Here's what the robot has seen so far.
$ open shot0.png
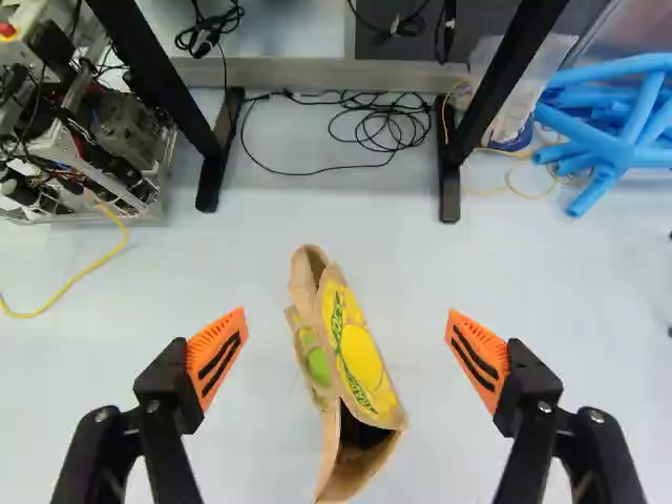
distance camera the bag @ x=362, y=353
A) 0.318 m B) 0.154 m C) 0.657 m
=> C
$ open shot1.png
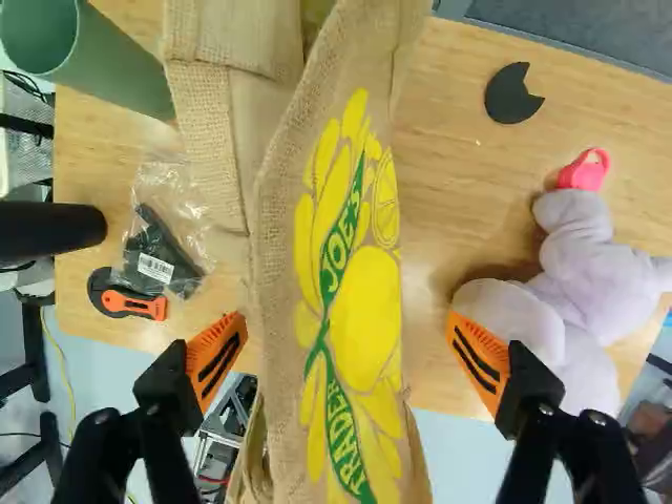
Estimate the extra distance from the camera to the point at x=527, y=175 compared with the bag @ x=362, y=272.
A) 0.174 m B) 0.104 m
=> B
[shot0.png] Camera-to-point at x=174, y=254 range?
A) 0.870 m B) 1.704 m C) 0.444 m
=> A
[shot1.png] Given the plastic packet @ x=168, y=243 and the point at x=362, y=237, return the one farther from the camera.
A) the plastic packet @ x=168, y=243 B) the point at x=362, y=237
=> A
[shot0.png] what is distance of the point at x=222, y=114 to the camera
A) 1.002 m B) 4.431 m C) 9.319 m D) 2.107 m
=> A
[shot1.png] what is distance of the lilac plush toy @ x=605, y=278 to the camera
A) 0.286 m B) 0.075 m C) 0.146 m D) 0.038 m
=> A
